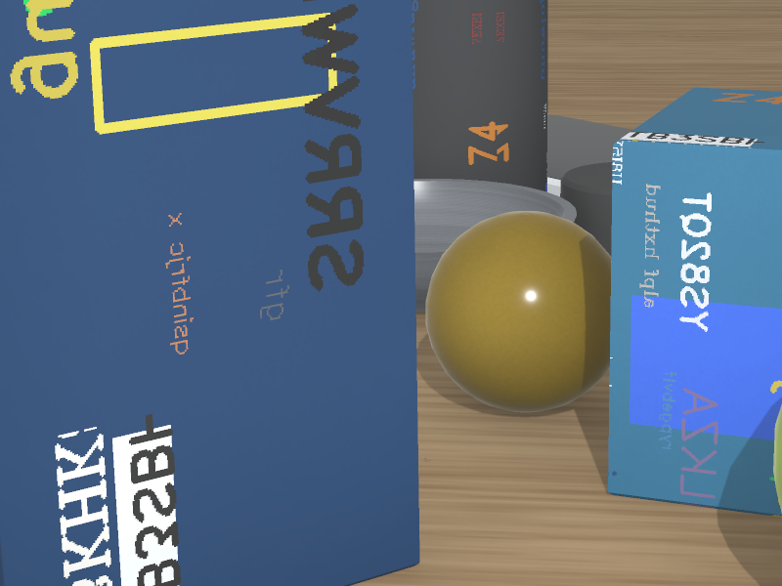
camera range to point (x=259, y=49) (cm): 29.4
closest to lens, the ball located at (x=522, y=312) or point (x=361, y=32): point (x=361, y=32)
point (x=420, y=443) z-depth (cm): 39.4
sensor-to-point (x=89, y=507) distance (cm): 29.4
